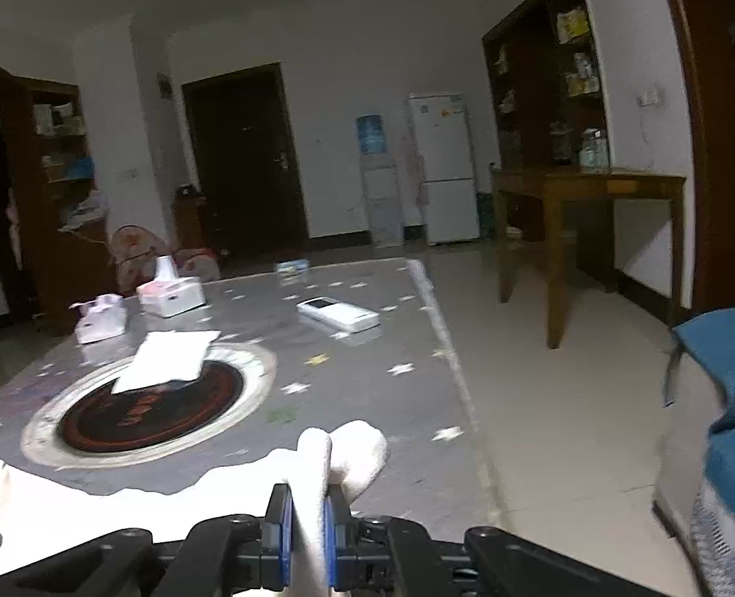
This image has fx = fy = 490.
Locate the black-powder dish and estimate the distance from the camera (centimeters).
I'd need a view that shows the black-powder dish, and this one doesn't.
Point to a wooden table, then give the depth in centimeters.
column 556, row 210, 198 centimeters
